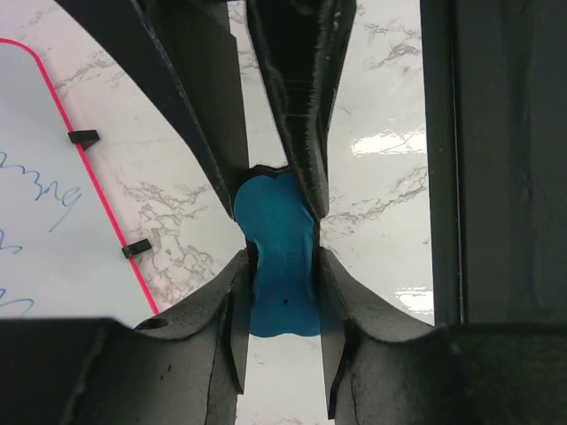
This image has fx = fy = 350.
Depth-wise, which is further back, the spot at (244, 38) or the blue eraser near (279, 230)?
The spot at (244, 38)
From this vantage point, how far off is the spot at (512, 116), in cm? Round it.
33 centimetres
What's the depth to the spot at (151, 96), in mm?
89 millimetres
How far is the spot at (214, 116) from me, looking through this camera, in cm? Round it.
10 centimetres
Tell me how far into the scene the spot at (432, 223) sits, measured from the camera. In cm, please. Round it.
34 centimetres
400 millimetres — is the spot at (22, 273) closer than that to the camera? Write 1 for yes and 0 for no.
1
